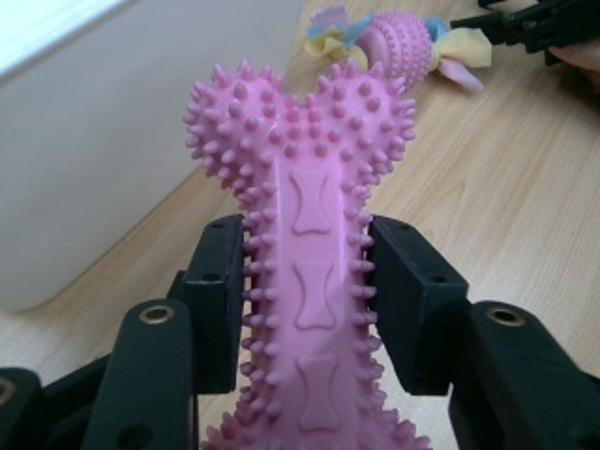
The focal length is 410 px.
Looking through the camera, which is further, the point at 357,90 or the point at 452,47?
the point at 452,47

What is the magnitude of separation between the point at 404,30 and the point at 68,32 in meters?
0.22

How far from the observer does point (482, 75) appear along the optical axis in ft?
1.12

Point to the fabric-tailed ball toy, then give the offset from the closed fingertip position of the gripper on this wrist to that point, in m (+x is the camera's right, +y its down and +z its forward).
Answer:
[402, 42], offset (0.065, -0.124, 0.151)

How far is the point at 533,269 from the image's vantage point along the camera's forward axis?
0.28 m

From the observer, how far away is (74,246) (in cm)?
18.7

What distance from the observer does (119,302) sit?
22.2 centimetres

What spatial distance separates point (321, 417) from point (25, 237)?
0.464 ft

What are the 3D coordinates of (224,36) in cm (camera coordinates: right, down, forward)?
(-3.3, -8.2, 17.5)

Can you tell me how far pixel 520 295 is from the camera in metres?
0.27

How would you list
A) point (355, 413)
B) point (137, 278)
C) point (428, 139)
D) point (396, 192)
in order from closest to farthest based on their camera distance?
point (355, 413)
point (137, 278)
point (396, 192)
point (428, 139)

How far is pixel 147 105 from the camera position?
16.0 cm

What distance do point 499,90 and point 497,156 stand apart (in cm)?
6.5

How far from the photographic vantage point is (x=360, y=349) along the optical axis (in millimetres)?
76

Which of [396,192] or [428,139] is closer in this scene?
[396,192]

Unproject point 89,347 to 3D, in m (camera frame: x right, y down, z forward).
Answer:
(-0.114, 0.066, 0.210)

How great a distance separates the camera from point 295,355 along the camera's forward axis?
0.242ft

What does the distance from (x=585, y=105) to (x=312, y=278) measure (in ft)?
1.20
